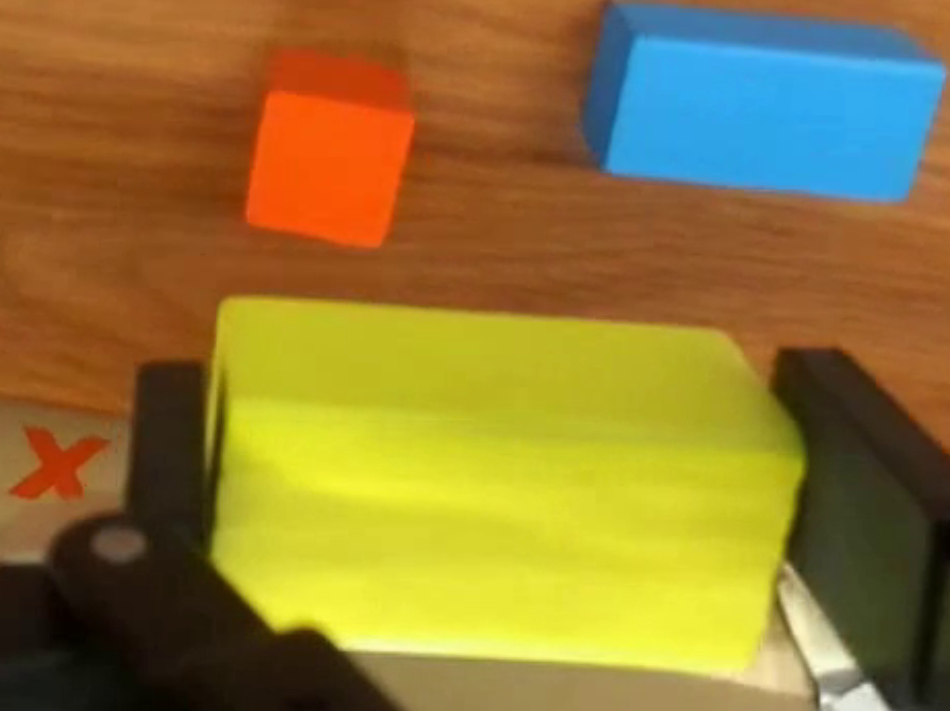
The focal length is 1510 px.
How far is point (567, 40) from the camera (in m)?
0.32
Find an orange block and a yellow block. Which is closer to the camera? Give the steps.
Orange block: at (332, 149), depth ≈ 29.7 cm
Yellow block: at (507, 489), depth ≈ 15.3 cm
Depths: 15.3 < 29.7
Answer: yellow block
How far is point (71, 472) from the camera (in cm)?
34.9
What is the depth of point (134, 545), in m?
0.12
